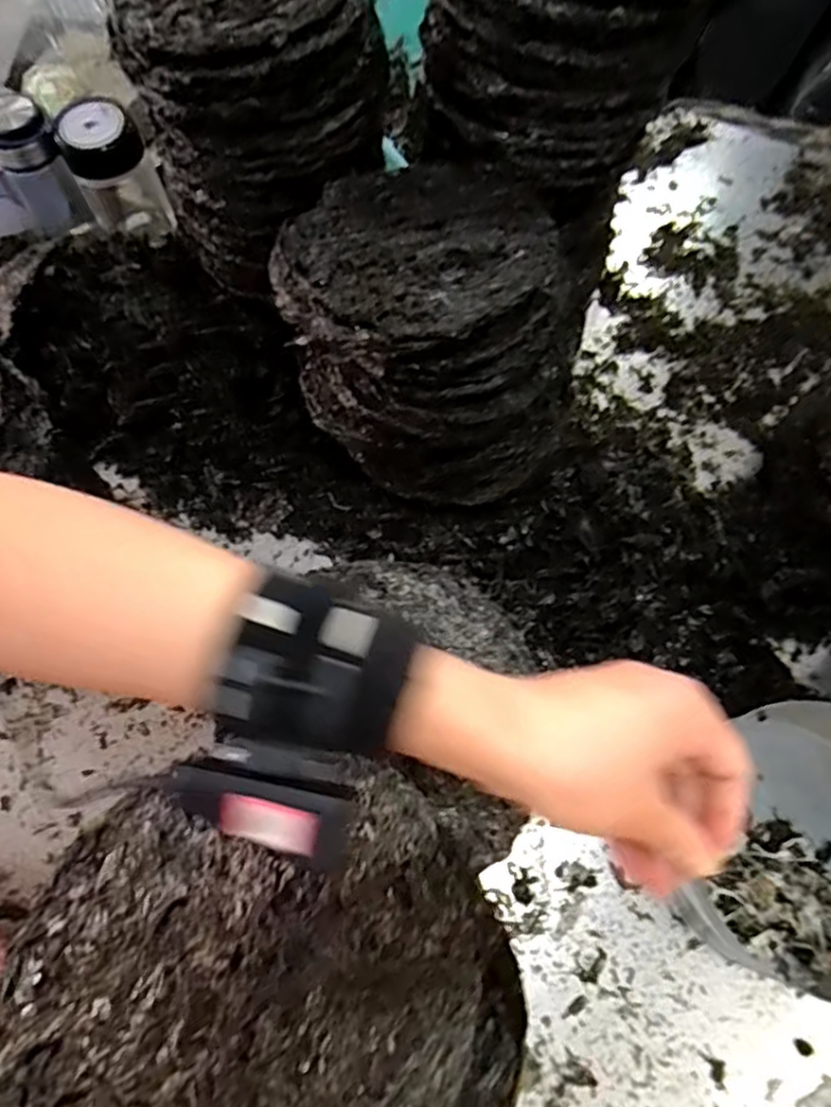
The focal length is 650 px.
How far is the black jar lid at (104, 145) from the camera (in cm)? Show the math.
Endpoints: (78, 100), (117, 179)
Actual span ≈ 8.4 cm
Span in the image = sqrt((117 - 78)^2 + (179 - 100)^2) = 88 px
Depth = focal length * actual span / span in the image = 650 * 8.4 / 88 = 62.0 cm
